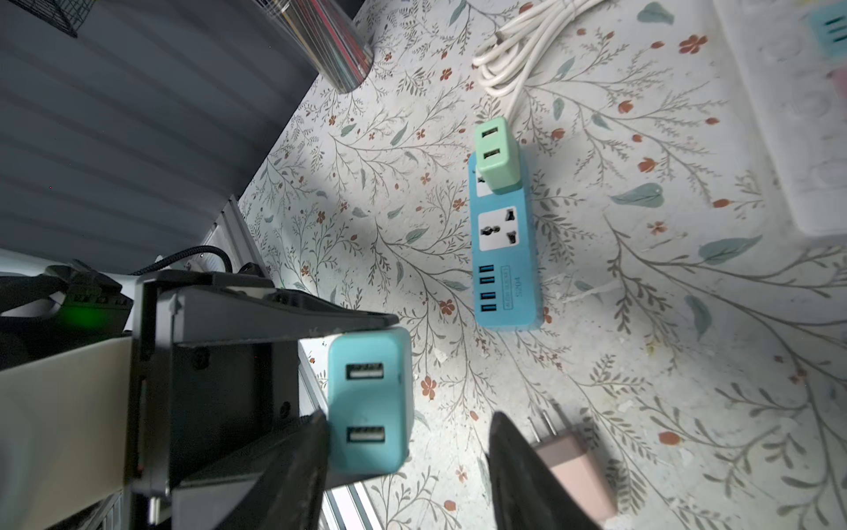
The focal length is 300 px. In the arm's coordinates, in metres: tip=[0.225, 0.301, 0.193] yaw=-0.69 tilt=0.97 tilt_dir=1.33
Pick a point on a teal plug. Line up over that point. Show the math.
Teal plug: at (372, 409)
Going straight down, the gripper lands at: (404, 427)
Offset right in the image ≈ -0.007 m
Offset up in the image ≈ 0.006 m
Image right, in the arm's axes = (cos(yaw), sin(yaw)) = (cos(-0.69), sin(-0.69)) = (0.771, -0.637)
Image up, in the arm's axes = (-sin(yaw), cos(yaw)) = (0.637, 0.771)
Move = offset right × image right + offset up × image up = -0.007 × (0.771, -0.637) + 0.006 × (0.637, 0.771) = (-0.002, 0.009) m
Goal = tip + move = (0.225, 0.301) + (-0.002, 0.009) = (0.223, 0.310) m
Length of the move = √((-0.002)² + 0.009²) = 0.009 m
Lined up before the move (within 0.02 m)? 0.009 < 0.02, so yes
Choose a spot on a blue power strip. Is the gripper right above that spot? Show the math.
Blue power strip: at (507, 288)
Going straight down, the gripper lands at: (404, 427)
Offset right in the image ≈ 0.005 m
Offset up in the image ≈ 0.079 m
Image right, in the arm's axes = (cos(yaw), sin(yaw)) = (cos(-0.69), sin(-0.69)) = (0.771, -0.637)
Image up, in the arm's axes = (-sin(yaw), cos(yaw)) = (0.637, 0.771)
Move = offset right × image right + offset up × image up = 0.005 × (0.771, -0.637) + 0.079 × (0.637, 0.771) = (0.054, 0.058) m
Goal = tip + move = (0.225, 0.301) + (0.054, 0.058) = (0.279, 0.359) m
Length of the move = √(0.054² + 0.058²) = 0.079 m
Lined up (within 0.02 m)? 0.079 ≥ 0.02, so no
